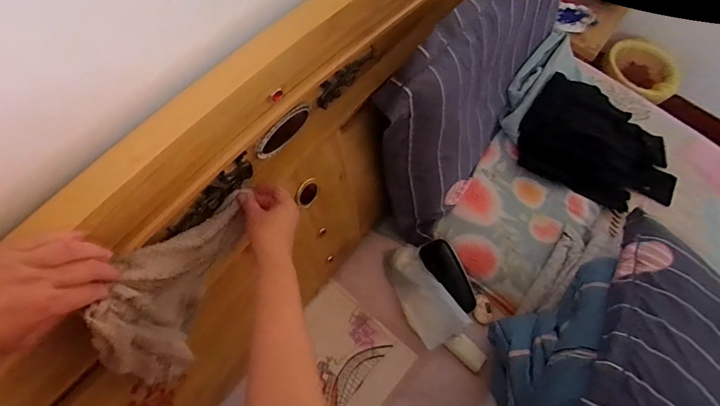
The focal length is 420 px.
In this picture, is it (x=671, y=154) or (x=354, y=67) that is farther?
(x=671, y=154)

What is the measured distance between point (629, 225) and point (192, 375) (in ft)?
2.87

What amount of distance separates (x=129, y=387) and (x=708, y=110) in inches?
108.89

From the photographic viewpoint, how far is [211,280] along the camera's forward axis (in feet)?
1.89

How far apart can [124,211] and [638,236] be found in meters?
0.87

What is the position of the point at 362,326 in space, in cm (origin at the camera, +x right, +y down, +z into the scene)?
(0.5, 26.5, 90.7)

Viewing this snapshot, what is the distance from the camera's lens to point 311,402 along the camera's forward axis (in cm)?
34.6

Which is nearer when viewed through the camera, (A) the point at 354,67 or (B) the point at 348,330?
(A) the point at 354,67

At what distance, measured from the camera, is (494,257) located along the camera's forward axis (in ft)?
3.11

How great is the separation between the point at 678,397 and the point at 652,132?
31.55 inches

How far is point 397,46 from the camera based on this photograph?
2.404 feet

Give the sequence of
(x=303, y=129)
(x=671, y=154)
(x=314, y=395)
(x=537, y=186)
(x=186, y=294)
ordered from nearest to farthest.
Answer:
(x=314, y=395), (x=186, y=294), (x=303, y=129), (x=537, y=186), (x=671, y=154)

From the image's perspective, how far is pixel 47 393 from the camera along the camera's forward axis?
18.02 inches

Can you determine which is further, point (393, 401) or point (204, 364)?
point (393, 401)

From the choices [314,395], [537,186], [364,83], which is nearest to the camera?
[314,395]

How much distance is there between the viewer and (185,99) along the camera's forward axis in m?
0.40

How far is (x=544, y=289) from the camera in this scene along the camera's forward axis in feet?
3.04

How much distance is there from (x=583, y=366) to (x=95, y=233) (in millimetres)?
677

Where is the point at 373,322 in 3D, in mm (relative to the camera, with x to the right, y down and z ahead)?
(29, 257, 909)

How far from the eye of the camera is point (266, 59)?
436mm

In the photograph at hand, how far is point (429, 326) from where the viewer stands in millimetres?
879

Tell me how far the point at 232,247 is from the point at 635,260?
71.0 centimetres

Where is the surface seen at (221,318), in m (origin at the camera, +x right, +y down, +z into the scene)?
(-0.210, 0.175, 0.642)
